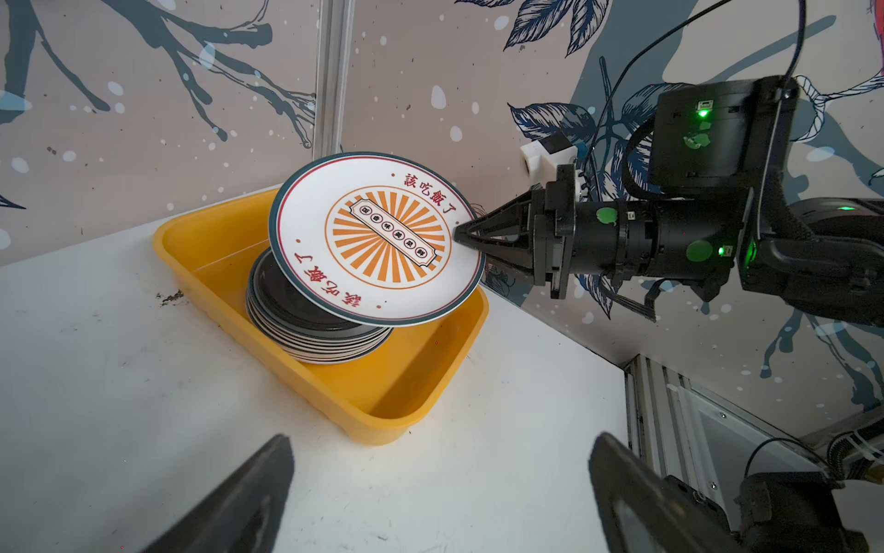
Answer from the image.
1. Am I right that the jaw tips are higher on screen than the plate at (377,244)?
no
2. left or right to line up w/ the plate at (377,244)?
left
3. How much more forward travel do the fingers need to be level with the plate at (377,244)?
about 190 mm
